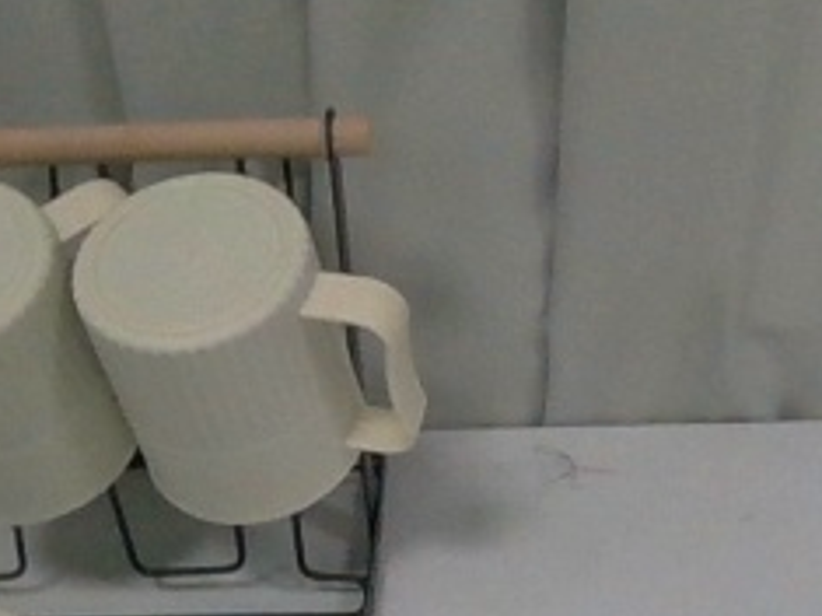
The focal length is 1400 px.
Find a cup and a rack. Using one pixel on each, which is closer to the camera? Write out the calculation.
Cup: at (218, 320), depth ≈ 41.5 cm
Rack: at (313, 600), depth ≈ 53.0 cm
Comparison: 41.5 < 53.0
Closer: cup
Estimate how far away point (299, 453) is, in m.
0.465
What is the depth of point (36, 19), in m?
0.515
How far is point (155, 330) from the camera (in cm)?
41.4
